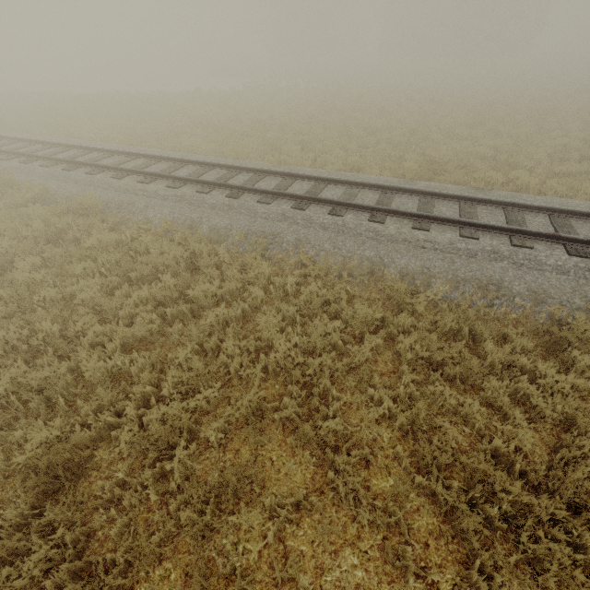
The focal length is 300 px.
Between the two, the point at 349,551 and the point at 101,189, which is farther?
the point at 101,189

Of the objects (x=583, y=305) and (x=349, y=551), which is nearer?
(x=349, y=551)

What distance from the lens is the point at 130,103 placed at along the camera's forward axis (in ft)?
76.8

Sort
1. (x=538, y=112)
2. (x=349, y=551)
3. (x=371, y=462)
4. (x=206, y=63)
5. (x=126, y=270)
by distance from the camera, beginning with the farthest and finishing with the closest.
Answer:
1. (x=206, y=63)
2. (x=538, y=112)
3. (x=126, y=270)
4. (x=371, y=462)
5. (x=349, y=551)

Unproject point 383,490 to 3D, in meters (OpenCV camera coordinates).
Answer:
(1.13, 2.49, 3.75)

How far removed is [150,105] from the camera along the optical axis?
22438 mm

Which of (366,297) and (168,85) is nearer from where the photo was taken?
(366,297)

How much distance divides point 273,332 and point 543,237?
6.50 meters

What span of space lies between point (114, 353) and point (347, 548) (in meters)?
4.36

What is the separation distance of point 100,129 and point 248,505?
788 inches

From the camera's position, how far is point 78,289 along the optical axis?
612 centimetres

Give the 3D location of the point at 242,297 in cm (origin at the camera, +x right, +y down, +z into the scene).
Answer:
(-116, 5, 656)

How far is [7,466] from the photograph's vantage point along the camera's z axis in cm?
392

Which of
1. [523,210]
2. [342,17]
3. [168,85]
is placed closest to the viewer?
[523,210]

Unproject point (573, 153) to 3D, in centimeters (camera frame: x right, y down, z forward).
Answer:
(1140, -579, 1206)

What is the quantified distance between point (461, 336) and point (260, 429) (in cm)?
395

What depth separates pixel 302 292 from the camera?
599cm

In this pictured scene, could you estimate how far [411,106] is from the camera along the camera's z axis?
64.8 feet

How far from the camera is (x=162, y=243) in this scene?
25.5 ft

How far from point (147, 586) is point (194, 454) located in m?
1.28

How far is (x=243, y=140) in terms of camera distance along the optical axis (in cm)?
1459
